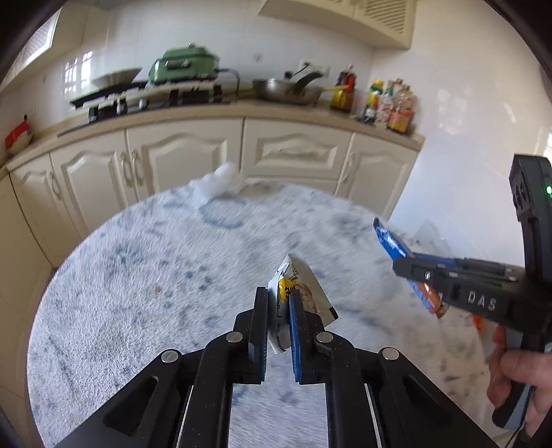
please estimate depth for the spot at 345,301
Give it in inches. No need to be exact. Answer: 8 inches.
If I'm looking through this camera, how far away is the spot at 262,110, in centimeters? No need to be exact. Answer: 59 centimeters.
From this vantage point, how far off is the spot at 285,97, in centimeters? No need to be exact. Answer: 72 centimeters.
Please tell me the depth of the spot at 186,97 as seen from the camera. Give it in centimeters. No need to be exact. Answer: 69 centimeters.
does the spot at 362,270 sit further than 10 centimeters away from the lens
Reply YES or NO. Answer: YES.
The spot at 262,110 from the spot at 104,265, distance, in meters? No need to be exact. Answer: 0.61 meters.
